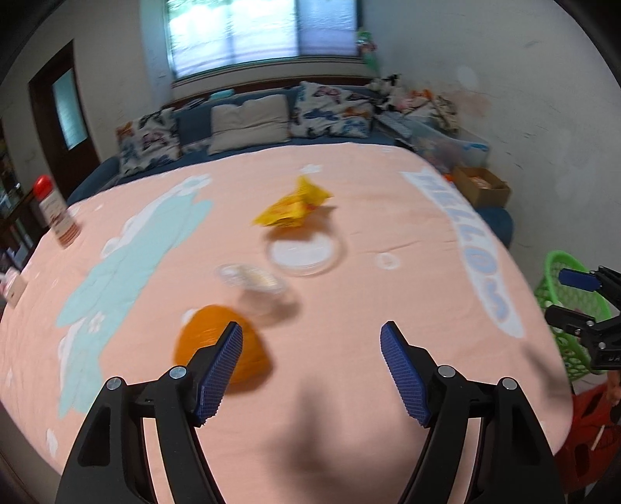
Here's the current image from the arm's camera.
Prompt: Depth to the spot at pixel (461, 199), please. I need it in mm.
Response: Roughly 379 millimeters.

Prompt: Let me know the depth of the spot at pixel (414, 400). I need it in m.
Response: Roughly 0.07 meters.

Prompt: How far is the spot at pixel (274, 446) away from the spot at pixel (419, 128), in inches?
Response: Roughly 55 inches.

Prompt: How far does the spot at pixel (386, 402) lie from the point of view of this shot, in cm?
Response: Roughly 17 centimeters.

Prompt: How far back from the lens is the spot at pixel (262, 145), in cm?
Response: Roughly 149 centimeters.

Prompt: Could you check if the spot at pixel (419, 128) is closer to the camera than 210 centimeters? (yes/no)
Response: Yes.

